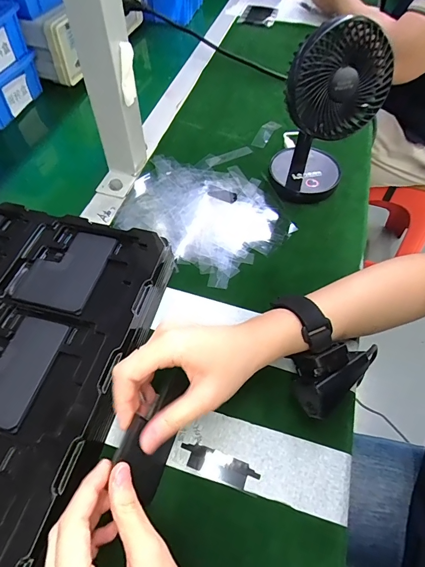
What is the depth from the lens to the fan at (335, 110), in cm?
41.1
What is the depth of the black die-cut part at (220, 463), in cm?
28.9
